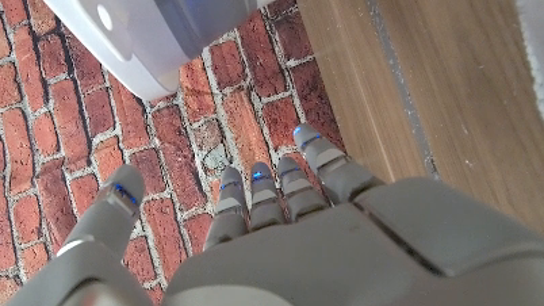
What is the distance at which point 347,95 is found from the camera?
456 mm

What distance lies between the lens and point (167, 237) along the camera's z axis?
55.9 cm

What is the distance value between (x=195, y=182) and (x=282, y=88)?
0.229 meters

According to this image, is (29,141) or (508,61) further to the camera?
(29,141)

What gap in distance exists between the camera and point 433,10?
0.726 feet

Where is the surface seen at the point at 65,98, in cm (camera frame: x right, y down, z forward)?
(-43.7, -10.7, 56.9)

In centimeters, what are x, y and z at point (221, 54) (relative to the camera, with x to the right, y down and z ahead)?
(-10.2, -17.5, 57.7)

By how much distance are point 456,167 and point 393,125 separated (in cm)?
9.5

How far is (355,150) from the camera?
50.2 cm

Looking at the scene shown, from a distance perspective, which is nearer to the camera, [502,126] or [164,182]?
[502,126]

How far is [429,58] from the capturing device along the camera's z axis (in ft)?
0.797

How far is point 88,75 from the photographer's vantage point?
0.573 m

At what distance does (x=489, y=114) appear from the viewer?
0.673 ft

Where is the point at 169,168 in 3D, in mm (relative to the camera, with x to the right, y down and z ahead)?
(-201, 28, 560)

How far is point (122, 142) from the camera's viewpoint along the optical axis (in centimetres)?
55.8

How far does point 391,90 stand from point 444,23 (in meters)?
0.103

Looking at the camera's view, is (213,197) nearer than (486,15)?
No

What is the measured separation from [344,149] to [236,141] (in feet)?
0.629

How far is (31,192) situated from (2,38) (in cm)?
33.7

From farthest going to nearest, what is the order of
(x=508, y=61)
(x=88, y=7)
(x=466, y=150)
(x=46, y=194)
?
1. (x=46, y=194)
2. (x=466, y=150)
3. (x=508, y=61)
4. (x=88, y=7)

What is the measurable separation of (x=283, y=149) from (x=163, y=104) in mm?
247

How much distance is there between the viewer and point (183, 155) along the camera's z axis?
22.04 inches

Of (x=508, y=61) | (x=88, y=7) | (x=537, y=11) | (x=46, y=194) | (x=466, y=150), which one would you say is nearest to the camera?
(x=88, y=7)
